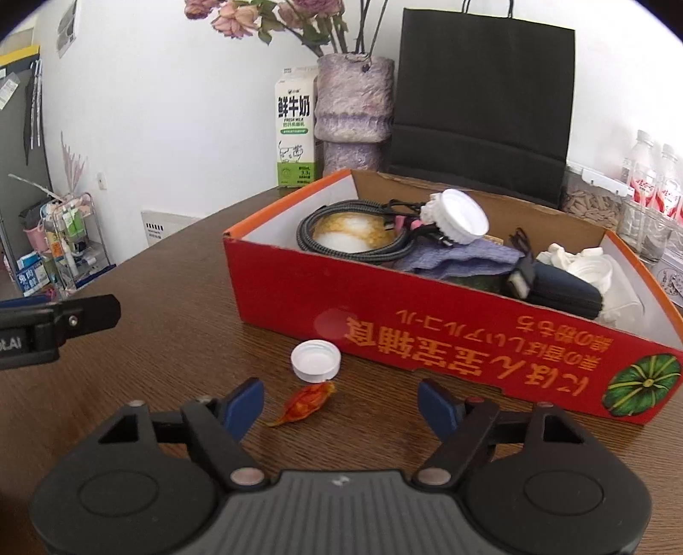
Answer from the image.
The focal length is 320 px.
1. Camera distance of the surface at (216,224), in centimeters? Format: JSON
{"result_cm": 40.6}
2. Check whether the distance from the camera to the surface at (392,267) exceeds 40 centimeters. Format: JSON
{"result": false}
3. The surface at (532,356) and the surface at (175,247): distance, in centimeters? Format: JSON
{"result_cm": 38.3}
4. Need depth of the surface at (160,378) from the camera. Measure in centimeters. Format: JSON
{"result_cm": 18.5}
